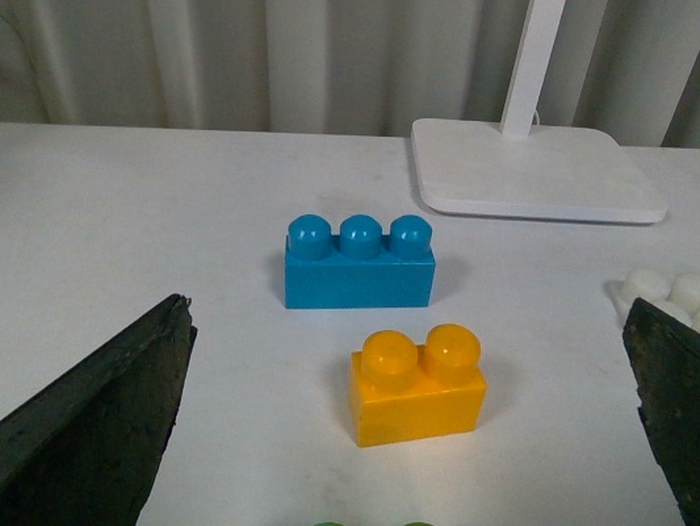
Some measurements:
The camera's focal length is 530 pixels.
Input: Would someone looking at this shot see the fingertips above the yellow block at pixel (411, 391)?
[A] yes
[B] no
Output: A
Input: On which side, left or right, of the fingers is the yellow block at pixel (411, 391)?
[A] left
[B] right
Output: B
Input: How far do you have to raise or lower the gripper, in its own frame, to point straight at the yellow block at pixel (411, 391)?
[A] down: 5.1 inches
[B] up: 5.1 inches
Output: A
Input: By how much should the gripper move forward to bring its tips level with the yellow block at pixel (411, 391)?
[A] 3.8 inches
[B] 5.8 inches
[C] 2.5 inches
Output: A
